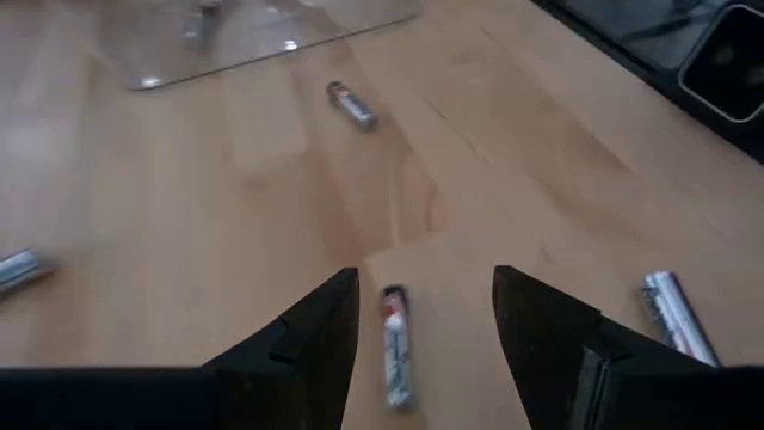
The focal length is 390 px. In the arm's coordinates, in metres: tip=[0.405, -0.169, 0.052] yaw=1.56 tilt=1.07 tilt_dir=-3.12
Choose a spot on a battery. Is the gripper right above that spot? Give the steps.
Battery: at (394, 350)
Going straight down, the gripper lands at: (419, 350)
Offset right in the picture ~ -0.009 m
Offset up in the picture ~ -0.002 m
Picture right, in the arm's axes = (cos(yaw), sin(yaw)) = (cos(1.56), sin(1.56)) = (0.011, 1.000)
Picture up, in the arm's axes = (-sin(yaw), cos(yaw)) = (-1.000, 0.011)
Move = offset right * picture right + offset up * picture up = -0.009 * (0.011, 1.000) + (-0.002) * (-1.000, 0.011) = (0.002, -0.009) m
New position = tip + move = (0.405, -0.169) + (0.002, -0.009) = (0.407, -0.178) m
Distance to move = sqrt(0.002**2 + (-0.009)**2) = 0.009 m
Lined up (within 0.02 m)? 0.009 < 0.02, so yes
